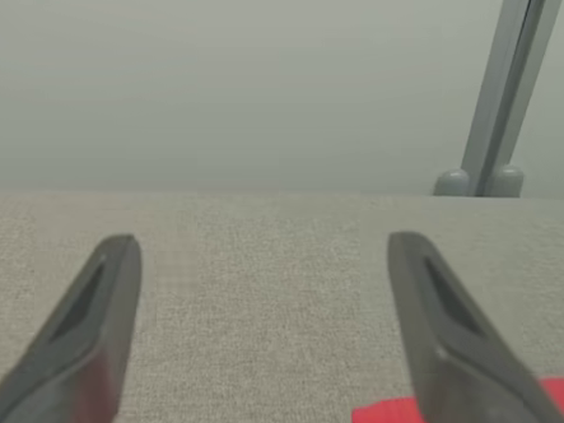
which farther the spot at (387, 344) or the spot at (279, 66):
The spot at (279, 66)
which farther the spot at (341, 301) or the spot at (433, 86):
The spot at (433, 86)
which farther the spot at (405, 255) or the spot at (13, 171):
The spot at (13, 171)
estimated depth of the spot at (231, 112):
69.2 centimeters
